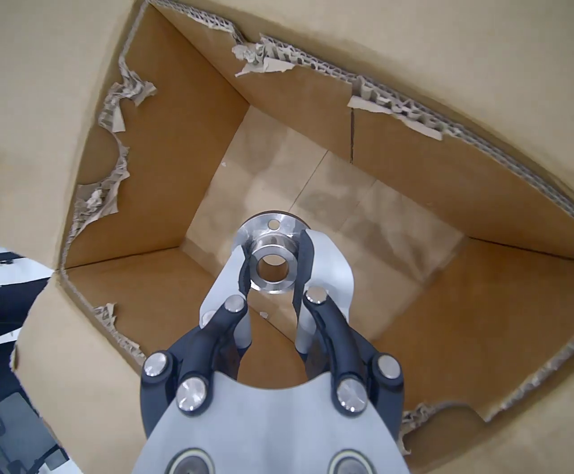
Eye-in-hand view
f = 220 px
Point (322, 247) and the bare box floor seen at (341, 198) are 0.158 metres apart.
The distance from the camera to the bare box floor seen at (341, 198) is 0.249 metres.
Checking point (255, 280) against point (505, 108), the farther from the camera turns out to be point (255, 280).
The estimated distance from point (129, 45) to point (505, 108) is 0.204 metres.
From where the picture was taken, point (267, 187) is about 0.277 metres away.
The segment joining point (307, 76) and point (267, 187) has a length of 0.171 metres.
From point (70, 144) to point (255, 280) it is 0.165 metres.
